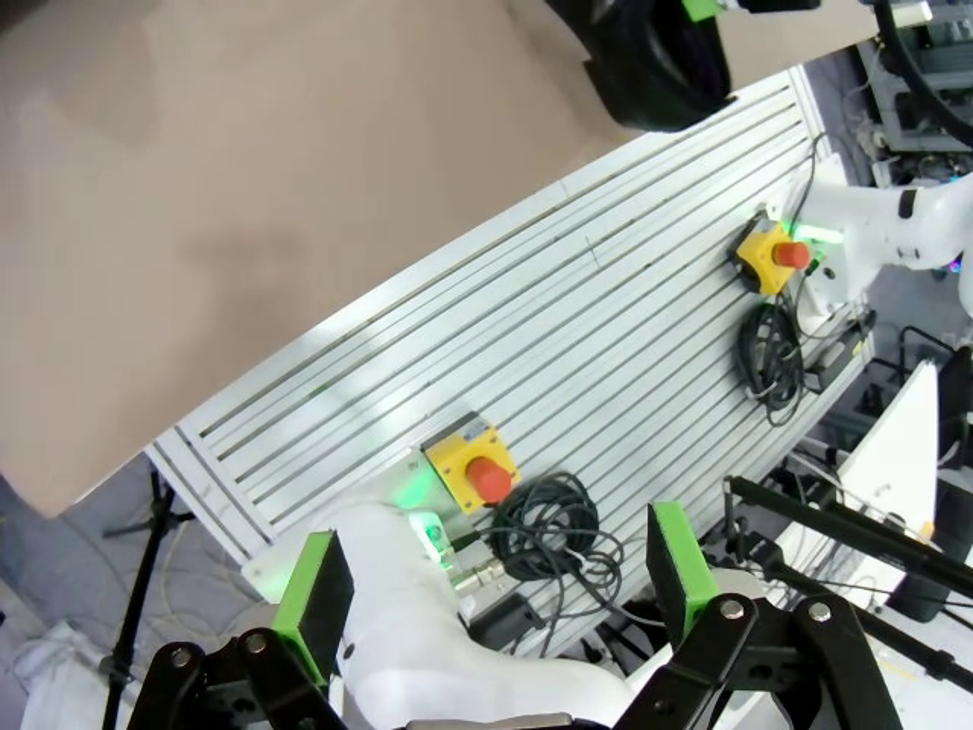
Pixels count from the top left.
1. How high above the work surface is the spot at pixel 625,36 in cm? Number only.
10.5
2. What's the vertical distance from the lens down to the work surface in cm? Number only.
40.8
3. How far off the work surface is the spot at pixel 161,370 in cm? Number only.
0.0
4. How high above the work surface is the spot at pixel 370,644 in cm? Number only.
7.5
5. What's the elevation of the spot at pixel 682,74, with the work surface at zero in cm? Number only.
11.5
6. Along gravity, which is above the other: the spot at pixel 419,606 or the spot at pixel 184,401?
spot at pixel 419,606
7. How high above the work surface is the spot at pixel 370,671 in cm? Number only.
9.6
